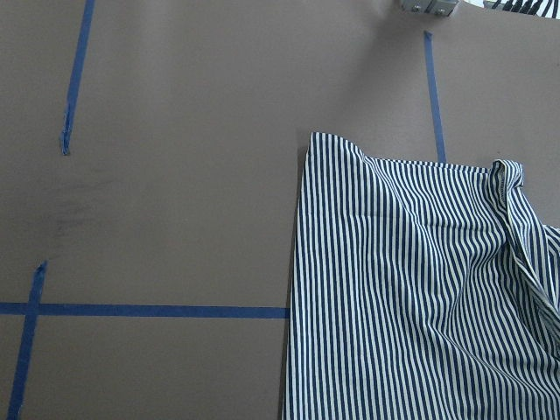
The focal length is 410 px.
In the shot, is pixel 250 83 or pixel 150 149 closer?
pixel 150 149

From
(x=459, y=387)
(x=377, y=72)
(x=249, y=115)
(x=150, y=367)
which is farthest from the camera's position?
(x=377, y=72)

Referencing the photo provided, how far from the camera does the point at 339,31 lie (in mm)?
489

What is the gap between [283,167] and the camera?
0.424 m

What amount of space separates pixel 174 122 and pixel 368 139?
0.689 feet

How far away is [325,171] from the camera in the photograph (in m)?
0.423

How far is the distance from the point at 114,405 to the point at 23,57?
0.352 meters

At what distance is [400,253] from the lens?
1.344ft

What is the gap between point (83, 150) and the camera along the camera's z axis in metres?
0.396

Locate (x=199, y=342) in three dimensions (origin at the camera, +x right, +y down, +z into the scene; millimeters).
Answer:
(-72, 115, 359)

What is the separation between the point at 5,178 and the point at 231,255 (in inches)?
8.68

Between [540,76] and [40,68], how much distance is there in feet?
1.927

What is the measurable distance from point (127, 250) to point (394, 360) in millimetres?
267

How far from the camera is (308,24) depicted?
485 mm

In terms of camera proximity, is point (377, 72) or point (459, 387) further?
point (377, 72)

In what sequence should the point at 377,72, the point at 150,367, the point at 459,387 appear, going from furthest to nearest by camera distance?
the point at 377,72 > the point at 459,387 > the point at 150,367

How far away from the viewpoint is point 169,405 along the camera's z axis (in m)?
0.341

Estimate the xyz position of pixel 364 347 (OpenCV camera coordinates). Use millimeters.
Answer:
(78, 126, 379)

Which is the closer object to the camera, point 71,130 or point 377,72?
point 71,130

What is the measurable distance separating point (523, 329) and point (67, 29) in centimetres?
56.5

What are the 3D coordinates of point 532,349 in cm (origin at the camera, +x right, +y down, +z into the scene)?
(24.9, 13.6, 40.0)

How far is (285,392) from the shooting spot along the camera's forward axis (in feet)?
1.164

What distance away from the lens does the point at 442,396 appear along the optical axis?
0.376 meters
